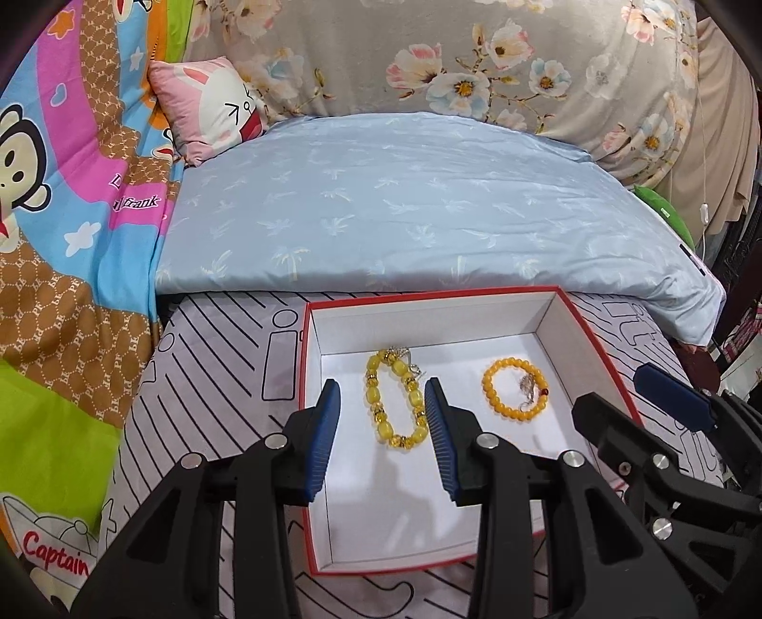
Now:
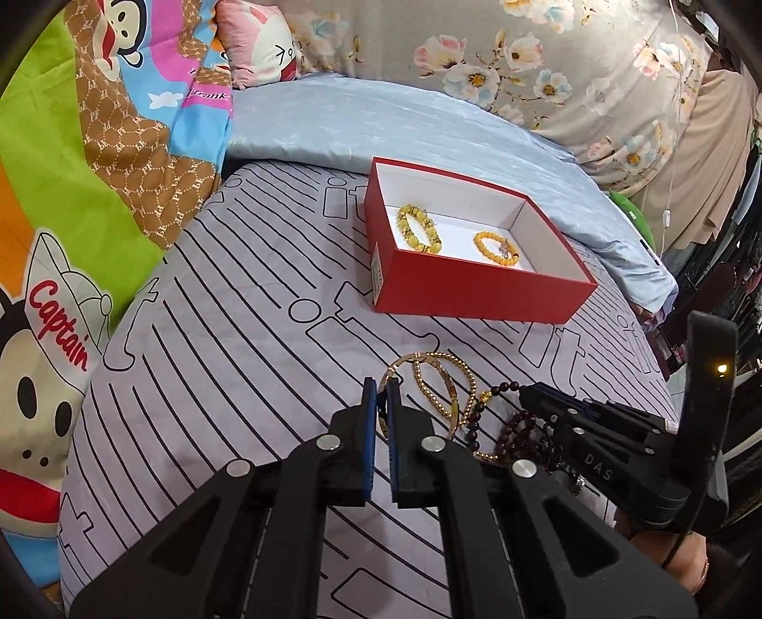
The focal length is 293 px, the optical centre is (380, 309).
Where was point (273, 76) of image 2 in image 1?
[231, 140]
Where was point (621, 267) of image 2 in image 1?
[672, 308]
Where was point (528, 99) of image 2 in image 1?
[526, 98]
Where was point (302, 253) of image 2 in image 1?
hidden
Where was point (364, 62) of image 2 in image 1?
[333, 96]
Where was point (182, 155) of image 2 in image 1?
[112, 308]
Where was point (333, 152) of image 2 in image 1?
[272, 274]
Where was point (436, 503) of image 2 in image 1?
on the gripper
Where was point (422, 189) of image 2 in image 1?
[395, 325]
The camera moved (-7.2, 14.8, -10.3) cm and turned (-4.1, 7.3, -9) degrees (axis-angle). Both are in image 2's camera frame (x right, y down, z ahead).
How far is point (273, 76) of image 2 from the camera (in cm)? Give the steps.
In image 1: (231, 140)
Lens distortion: too large to triangulate
Depth by eye ≈ 65.3 cm
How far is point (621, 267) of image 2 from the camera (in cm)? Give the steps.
In image 1: (672, 308)
Lens distortion: too large to triangulate
Depth by eye ≈ 49.9 cm
